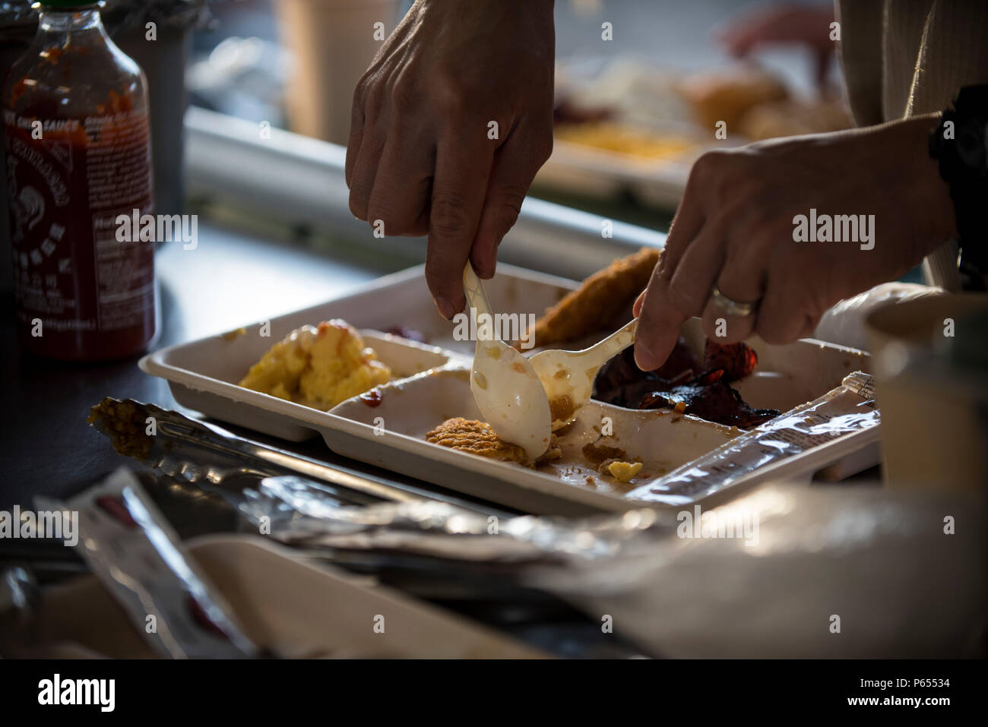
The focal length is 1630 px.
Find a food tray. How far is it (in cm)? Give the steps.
Pixel: (451, 394)
Edge pixels: (140, 365), (872, 434)
Size in the image = sqrt((872 - 140)**2 + (434 - 365)**2) = 735 px
Real size ~ 31.7 cm
Distance from the camera = focal length * real size / size in the image = 1630 * 31.7 / 735 = 70.3 cm
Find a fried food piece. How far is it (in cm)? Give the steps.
Pixel: (596, 299)
Edge pixels: (533, 345), (660, 251)
Size in the image = sqrt((660 - 533)**2 + (345 - 251)**2) = 158 px
Real size ~ 7.6 cm
Distance from the camera = focal length * real size / size in the image = 1630 * 7.6 / 158 = 78.4 cm
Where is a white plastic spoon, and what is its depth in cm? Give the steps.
Pixel: (505, 381)
Edge pixels: (463, 269), (534, 458)
Size in the image = sqrt((534 - 463)**2 + (458 - 269)**2) = 202 px
Real size ~ 8.2 cm
Distance from the camera = focal length * real size / size in the image = 1630 * 8.2 / 202 = 66.2 cm
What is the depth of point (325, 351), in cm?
73.8
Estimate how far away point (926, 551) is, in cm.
44.1
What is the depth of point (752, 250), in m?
0.56
